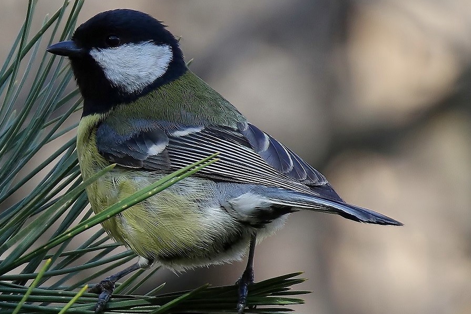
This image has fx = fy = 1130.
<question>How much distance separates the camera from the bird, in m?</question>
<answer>0.394 meters</answer>
